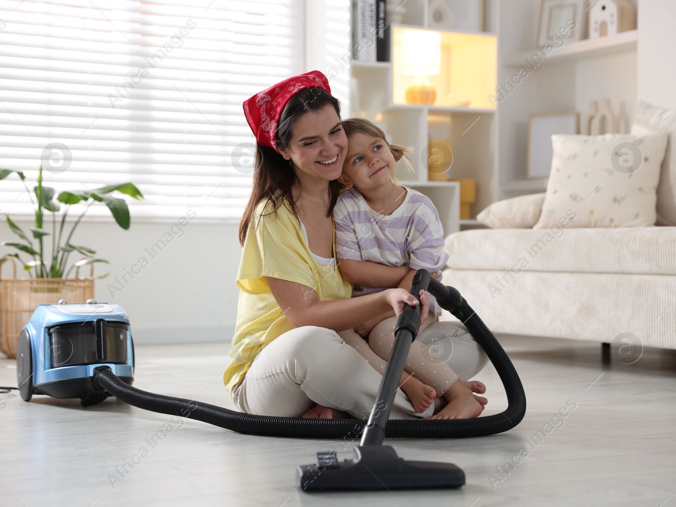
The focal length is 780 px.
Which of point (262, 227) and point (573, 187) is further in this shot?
point (573, 187)

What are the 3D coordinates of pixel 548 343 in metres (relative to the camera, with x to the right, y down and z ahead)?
(0.90, 0.38, 3.29)

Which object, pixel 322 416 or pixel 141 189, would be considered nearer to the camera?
pixel 322 416

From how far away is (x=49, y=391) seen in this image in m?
1.80

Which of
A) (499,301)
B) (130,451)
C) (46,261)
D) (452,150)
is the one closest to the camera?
(130,451)

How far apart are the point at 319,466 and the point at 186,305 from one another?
254cm

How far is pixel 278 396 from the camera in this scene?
147 cm

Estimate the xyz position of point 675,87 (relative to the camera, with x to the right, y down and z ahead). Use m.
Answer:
(1.38, -0.68, 3.16)

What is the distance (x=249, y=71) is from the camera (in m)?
3.77

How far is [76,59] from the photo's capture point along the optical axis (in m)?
3.40

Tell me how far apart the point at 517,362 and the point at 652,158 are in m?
0.86

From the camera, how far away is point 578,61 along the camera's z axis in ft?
12.5

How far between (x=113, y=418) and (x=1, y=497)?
61cm

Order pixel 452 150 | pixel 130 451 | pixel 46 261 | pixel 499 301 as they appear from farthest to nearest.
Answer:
pixel 452 150
pixel 46 261
pixel 499 301
pixel 130 451

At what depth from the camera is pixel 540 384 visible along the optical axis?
2.14 metres

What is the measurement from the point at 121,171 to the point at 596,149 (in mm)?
2038

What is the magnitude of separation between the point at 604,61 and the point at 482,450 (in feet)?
9.32

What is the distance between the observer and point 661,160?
2725 mm

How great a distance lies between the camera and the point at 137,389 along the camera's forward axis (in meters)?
1.68

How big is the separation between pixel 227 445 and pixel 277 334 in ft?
0.81

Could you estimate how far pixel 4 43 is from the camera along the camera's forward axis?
3.27m

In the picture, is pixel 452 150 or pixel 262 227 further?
pixel 452 150

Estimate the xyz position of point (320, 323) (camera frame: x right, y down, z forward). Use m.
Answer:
(-0.03, 0.13, 1.45)
